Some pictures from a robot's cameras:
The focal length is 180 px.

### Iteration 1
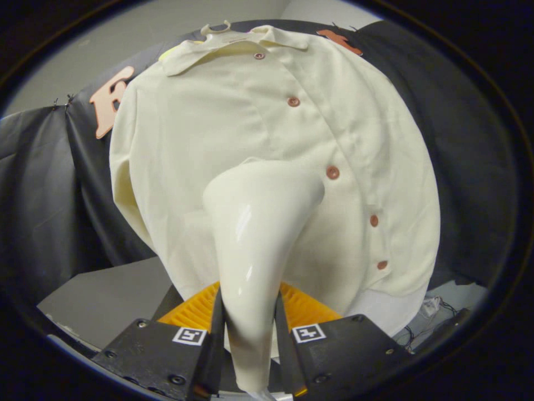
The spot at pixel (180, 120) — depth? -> approx. 16.7 cm
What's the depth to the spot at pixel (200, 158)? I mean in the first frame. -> approx. 17.1 cm
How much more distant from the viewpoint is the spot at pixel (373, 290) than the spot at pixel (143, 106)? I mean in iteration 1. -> approx. 4.9 cm

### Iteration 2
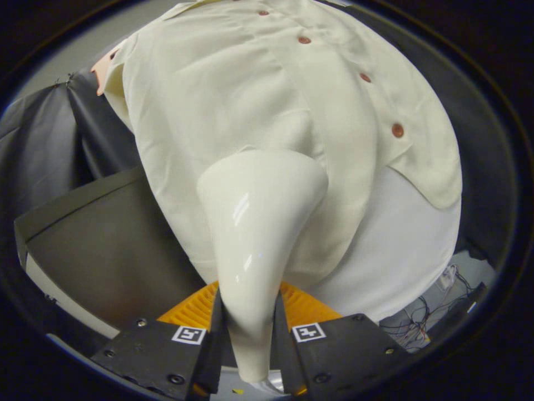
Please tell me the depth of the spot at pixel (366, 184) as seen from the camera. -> approx. 15.4 cm
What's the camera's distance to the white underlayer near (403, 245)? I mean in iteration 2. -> approx. 16.5 cm
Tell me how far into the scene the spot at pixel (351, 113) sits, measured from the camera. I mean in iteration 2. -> approx. 13.7 cm
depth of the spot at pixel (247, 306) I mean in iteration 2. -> approx. 8.8 cm
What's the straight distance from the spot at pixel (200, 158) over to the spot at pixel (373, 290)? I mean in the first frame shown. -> approx. 31.1 cm
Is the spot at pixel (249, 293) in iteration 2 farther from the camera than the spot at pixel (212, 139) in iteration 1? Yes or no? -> no
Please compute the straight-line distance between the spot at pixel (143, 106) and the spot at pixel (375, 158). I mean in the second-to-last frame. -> approx. 29.7 cm
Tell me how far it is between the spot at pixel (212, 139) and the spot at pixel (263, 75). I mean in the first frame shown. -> approx. 11.9 cm
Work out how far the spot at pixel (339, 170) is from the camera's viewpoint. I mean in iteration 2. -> approx. 15.7 cm
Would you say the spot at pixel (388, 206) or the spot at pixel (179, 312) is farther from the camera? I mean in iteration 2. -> the spot at pixel (388, 206)
